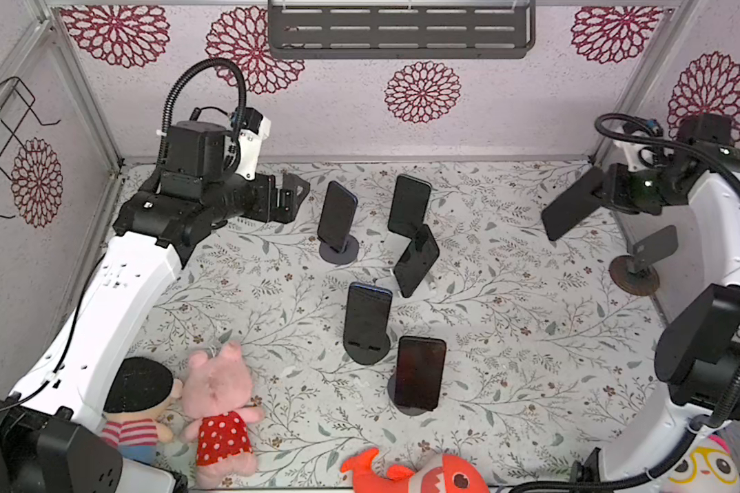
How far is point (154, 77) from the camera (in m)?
1.104
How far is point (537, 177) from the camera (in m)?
1.207
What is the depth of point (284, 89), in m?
1.131
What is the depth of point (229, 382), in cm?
81.9
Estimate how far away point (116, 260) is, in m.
0.498
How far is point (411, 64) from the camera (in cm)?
109.6
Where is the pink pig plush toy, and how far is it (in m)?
(218, 382), 0.817 m
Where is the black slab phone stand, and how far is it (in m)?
(364, 341), 0.889 m
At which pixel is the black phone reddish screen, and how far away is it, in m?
(420, 365), 0.790 m
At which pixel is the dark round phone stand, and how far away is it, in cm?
(413, 411), 84.6 cm
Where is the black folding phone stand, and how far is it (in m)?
(410, 268), 1.104 m
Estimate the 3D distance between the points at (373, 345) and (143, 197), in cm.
50.0
